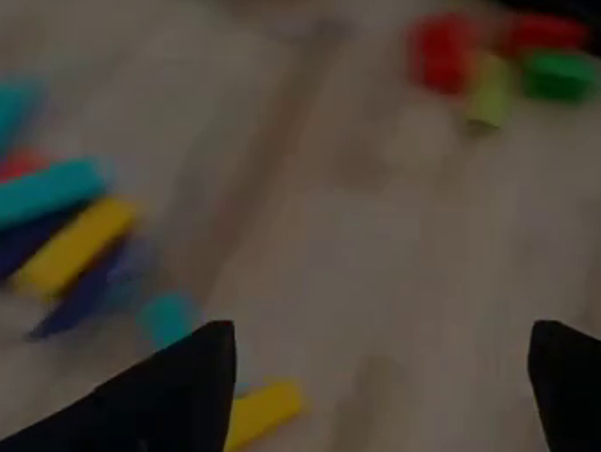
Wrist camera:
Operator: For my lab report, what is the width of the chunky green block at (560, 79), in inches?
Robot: 1.5 in
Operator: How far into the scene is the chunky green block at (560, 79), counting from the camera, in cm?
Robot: Around 48.7 cm.
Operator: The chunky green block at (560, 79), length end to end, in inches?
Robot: Roughly 2.4 in at its longest.
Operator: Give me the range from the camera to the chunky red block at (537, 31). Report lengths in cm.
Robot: About 49.8 cm from the camera.
